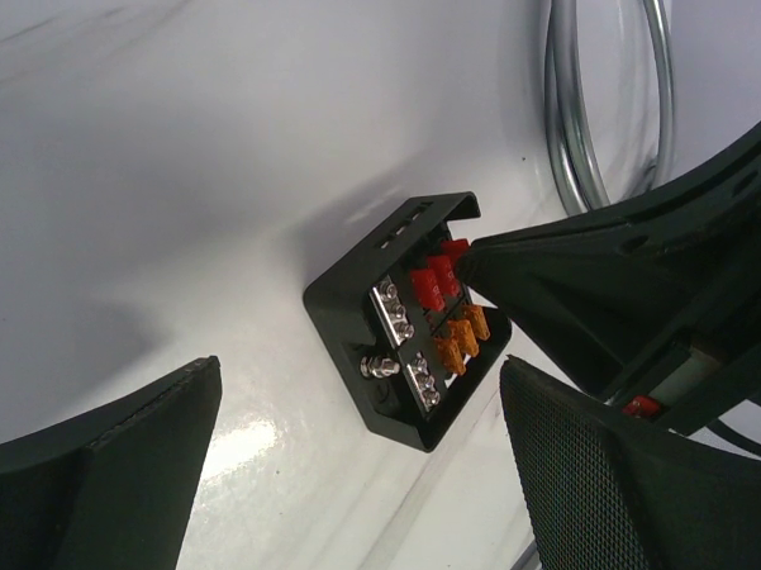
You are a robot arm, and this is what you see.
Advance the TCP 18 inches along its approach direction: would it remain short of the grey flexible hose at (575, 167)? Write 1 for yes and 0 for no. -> 0
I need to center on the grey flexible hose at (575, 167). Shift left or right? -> right
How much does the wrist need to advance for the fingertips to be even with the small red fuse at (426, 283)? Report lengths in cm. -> 5.5
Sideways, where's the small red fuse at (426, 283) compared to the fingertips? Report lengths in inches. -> right by 1.3
